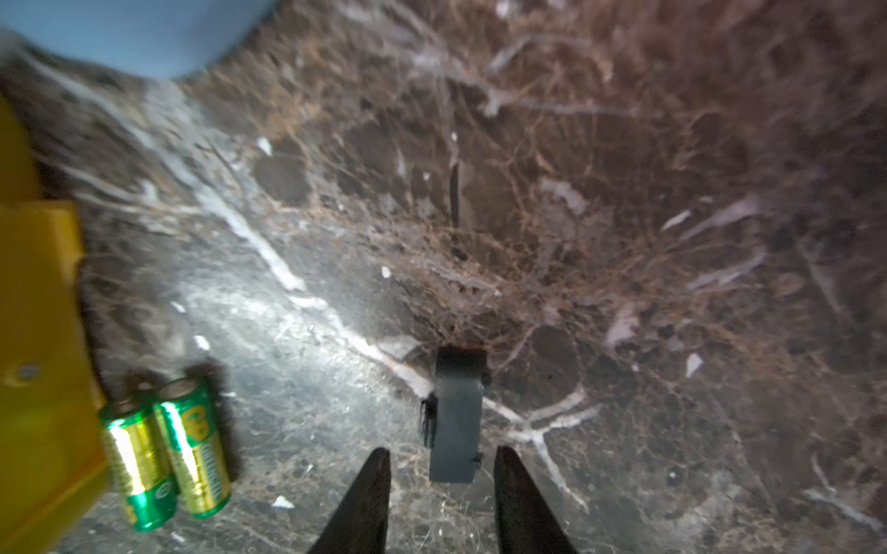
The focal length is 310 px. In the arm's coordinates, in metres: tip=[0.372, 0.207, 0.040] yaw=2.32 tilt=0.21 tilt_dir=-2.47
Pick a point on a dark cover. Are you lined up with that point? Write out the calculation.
Dark cover: at (456, 407)
Going straight down, the gripper lands at: (440, 421)
Gap right in the image ~ 0.006 m
Gap up in the image ~ 0.005 m
Image right, in the arm's axes = (cos(yaw), sin(yaw)) = (cos(2.32), sin(2.32)) = (-0.681, 0.732)
Image up, in the arm's axes = (-sin(yaw), cos(yaw)) = (-0.732, -0.681)
Move = gap right * image right + gap up * image up = 0.006 * (-0.681, 0.732) + 0.005 * (-0.732, -0.681) = (-0.008, 0.001) m
Goal = tip + move = (0.372, 0.207) + (-0.008, 0.001) = (0.364, 0.208) m
Length of the move = sqrt((-0.008)**2 + 0.001**2) = 0.008 m
Lined up (within 0.02 m)? 0.008 < 0.02, so yes
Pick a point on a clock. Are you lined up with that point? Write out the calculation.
Clock: at (135, 33)
Going straight down, the gripper lands at: (440, 421)
Gap right in the image ~ -0.055 m
Gap up in the image ~ 0.099 m
Image right, in the arm's axes = (cos(yaw), sin(yaw)) = (cos(2.32), sin(2.32)) = (-0.681, 0.732)
Image up, in the arm's axes = (-sin(yaw), cos(yaw)) = (-0.732, -0.681)
Move = gap right * image right + gap up * image up = -0.055 * (-0.681, 0.732) + 0.099 * (-0.732, -0.681) = (-0.035, -0.108) m
Goal = tip + move = (0.372, 0.207) + (-0.035, -0.108) = (0.337, 0.099) m
Length of the move = sqrt((-0.035)**2 + (-0.108)**2) = 0.114 m
Lined up (within 0.02 m)? 0.114 >= 0.02, so no
